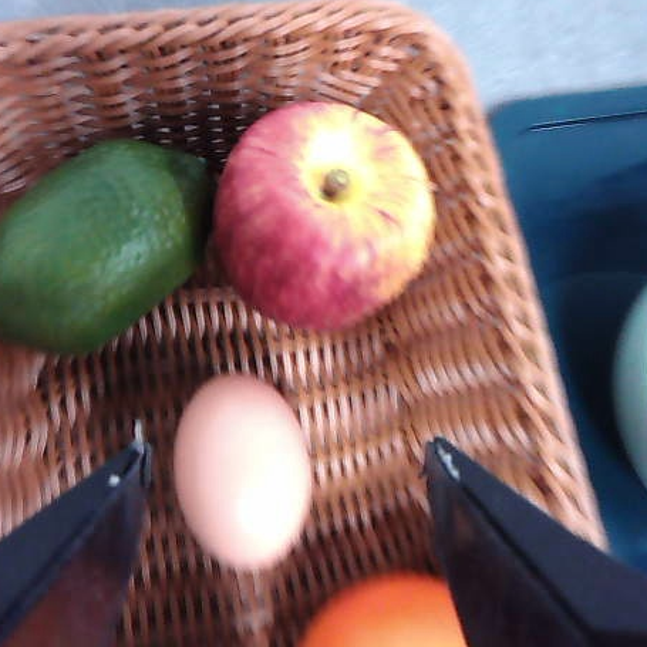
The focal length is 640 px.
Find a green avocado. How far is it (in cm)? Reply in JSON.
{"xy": [88, 243], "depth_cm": 18.8}
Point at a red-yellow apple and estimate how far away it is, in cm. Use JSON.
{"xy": [322, 214], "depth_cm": 18.5}
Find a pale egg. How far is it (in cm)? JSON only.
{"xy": [241, 468], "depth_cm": 20.0}
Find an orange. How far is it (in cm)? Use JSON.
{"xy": [381, 612], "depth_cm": 19.2}
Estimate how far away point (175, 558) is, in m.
0.227
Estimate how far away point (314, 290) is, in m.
0.190
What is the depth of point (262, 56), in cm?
22.0
